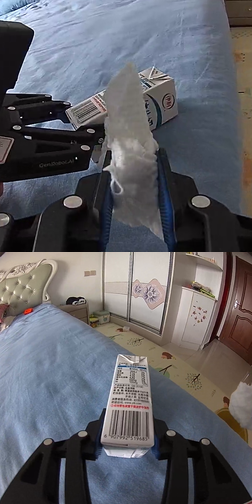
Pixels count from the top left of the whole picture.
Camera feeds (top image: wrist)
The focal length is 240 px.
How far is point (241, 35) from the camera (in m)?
1.441
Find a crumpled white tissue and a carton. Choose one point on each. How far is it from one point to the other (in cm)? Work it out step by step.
Crumpled white tissue: at (130, 132), depth ≈ 13.1 cm
Carton: at (161, 105), depth ≈ 24.8 cm
Difference across the image ≈ 3.3 cm
Depth difference = 24.8 - 13.1 = 11.7 cm
Total distance = sqrt(difference across the image^2 + depth difference^2) = sqrt(3.3^2 + 11.7^2) = 12.2 cm
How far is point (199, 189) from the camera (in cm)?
19.3
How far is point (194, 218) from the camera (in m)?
0.075
